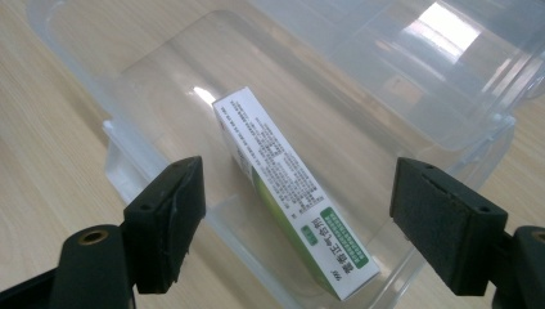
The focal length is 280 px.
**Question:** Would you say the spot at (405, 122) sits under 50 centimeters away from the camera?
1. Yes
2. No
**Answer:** 1

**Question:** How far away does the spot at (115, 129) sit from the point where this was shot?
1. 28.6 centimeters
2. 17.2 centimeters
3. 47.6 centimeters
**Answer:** 2

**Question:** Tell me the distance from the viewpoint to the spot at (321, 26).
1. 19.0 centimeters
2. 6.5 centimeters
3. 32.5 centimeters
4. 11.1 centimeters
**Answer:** 3

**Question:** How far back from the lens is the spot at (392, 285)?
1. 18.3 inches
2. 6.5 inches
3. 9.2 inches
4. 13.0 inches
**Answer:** 3

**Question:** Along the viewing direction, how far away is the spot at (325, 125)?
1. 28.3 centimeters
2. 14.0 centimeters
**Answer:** 1

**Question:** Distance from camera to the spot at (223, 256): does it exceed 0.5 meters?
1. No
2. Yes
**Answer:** 1

